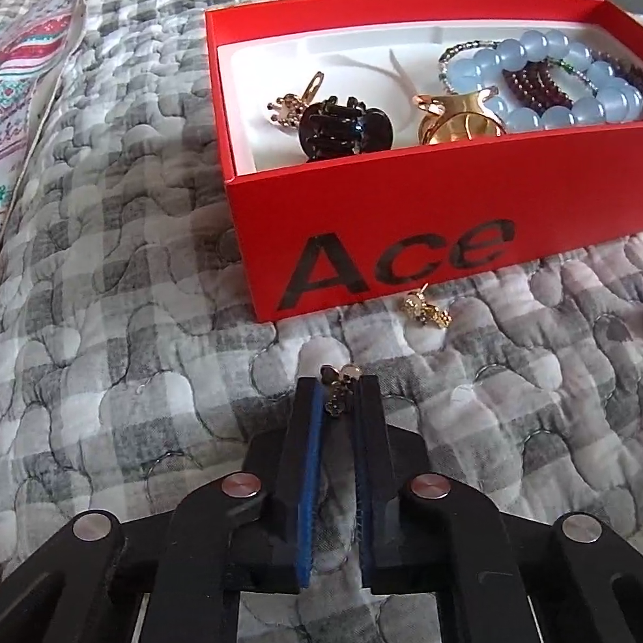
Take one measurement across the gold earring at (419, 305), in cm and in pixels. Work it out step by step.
Actual size ≈ 1.4 cm
Endpoints: (409, 292), (437, 328)
Size in pixels = √((437 - 409)² + (328 - 292)²) = 46 px
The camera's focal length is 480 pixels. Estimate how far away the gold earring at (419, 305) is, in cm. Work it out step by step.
Depth = focal length × actual size / size in pixels = 480 × 1.4 / 46 = 14.6 cm
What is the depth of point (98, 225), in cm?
16.3
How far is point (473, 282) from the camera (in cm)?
15.1
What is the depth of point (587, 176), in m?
0.126
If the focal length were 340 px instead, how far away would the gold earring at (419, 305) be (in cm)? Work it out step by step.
Depth = focal length × actual size / size in pixels = 340 × 1.4 / 46 = 10.3 cm
